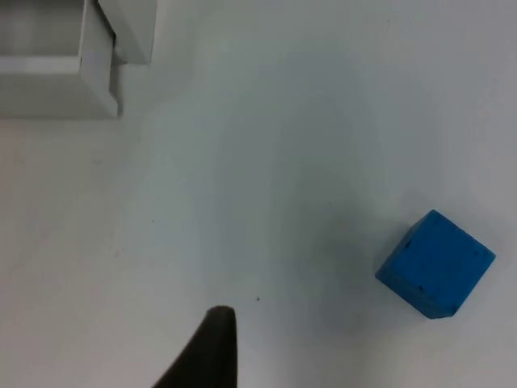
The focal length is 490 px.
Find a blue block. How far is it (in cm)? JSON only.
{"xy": [436, 262], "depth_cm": 30.9}
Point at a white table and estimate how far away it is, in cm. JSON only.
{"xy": [283, 162], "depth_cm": 38.7}
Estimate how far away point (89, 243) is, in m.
0.374
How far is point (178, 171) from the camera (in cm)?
38.7
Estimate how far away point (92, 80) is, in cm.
34.7
